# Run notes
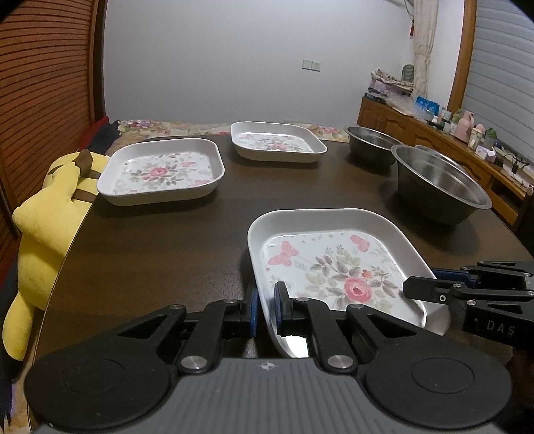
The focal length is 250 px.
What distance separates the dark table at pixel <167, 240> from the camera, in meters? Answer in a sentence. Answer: It's about 0.21 meters away.
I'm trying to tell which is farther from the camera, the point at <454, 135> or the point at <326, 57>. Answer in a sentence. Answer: The point at <326, 57> is more distant.
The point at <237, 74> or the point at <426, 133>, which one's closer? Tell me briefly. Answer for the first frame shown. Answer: Going with the point at <426, 133>.
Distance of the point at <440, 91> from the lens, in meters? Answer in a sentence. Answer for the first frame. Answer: That's 1.54 meters.
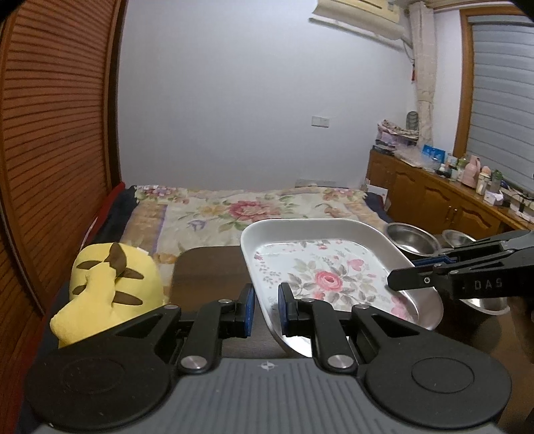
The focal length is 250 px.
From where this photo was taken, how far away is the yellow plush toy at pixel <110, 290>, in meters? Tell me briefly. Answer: 0.38 meters from the camera.
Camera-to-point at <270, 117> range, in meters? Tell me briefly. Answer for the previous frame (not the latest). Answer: About 2.14 meters from the camera.
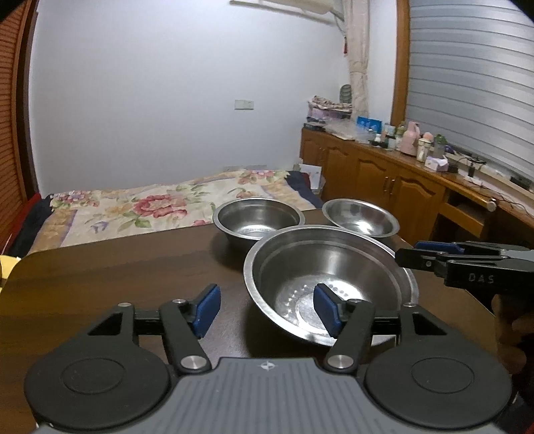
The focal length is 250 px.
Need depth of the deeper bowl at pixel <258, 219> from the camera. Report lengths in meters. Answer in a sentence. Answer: I'd say 0.41 meters.
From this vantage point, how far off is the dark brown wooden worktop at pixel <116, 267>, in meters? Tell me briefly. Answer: Maybe 0.30 meters.
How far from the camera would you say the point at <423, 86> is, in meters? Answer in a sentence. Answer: It's roughly 1.40 meters from the lens.
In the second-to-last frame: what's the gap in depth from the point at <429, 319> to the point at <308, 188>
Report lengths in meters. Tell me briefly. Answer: About 1.41 meters further away.
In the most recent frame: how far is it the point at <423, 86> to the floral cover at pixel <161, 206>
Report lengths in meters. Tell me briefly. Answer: Around 2.01 meters, point to point.
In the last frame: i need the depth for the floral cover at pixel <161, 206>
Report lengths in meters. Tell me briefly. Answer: Estimated at 1.08 meters.
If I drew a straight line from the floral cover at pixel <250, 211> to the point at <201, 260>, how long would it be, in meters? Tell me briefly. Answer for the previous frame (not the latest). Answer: Looks like 0.87 meters.
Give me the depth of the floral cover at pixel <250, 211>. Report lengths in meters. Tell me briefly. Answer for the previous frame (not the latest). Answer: 1.27 meters from the camera.
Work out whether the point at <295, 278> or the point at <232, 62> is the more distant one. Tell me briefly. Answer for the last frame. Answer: Probably the point at <232, 62>.
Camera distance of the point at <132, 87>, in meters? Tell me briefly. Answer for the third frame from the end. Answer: Maybe 1.64 meters.
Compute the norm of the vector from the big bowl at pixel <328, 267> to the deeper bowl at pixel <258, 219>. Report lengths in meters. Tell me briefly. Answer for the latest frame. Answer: Roughly 0.15 meters in a straight line.
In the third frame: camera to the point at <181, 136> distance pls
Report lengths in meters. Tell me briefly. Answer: Somewhere near 1.90 meters.
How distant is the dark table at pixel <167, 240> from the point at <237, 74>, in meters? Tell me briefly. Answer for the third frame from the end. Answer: Roughly 2.11 meters.
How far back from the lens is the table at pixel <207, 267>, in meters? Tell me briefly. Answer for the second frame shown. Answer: 0.39 meters from the camera.
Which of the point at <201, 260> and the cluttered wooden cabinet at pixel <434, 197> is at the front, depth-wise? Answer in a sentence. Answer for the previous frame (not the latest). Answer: The point at <201, 260> is the nearer one.
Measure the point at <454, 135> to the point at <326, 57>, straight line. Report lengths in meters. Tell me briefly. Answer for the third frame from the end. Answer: Approximately 1.31 meters.
